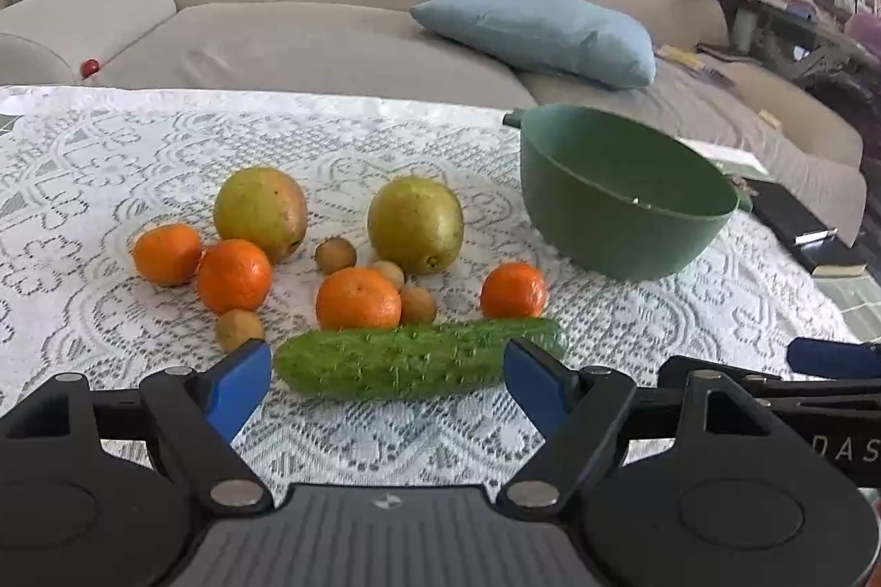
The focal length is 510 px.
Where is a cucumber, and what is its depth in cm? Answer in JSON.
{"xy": [416, 361], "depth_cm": 23.9}
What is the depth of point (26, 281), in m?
0.285
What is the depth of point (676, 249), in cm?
31.8
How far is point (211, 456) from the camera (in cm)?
6.8
